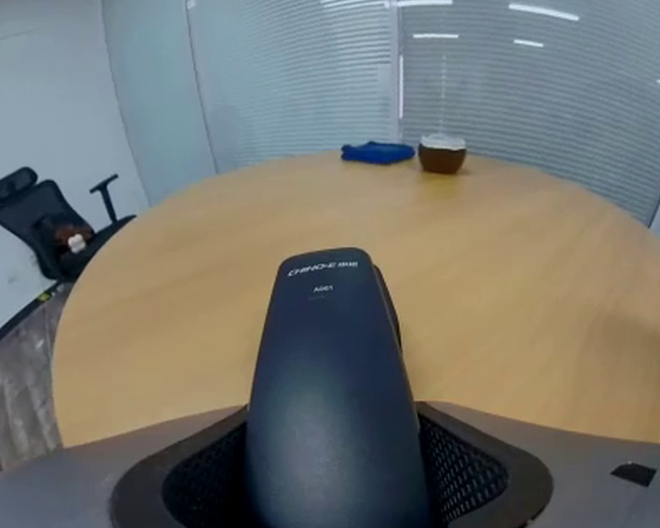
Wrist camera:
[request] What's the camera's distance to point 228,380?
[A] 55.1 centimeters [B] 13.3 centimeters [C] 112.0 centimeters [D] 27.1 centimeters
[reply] B
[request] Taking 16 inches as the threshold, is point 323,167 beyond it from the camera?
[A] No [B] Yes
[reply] B
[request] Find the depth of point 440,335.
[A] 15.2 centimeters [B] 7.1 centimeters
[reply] A
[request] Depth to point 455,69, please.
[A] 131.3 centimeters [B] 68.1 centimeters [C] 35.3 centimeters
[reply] B
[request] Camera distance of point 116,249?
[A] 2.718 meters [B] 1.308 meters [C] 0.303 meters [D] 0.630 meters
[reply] C
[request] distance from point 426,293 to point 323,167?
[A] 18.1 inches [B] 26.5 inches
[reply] A
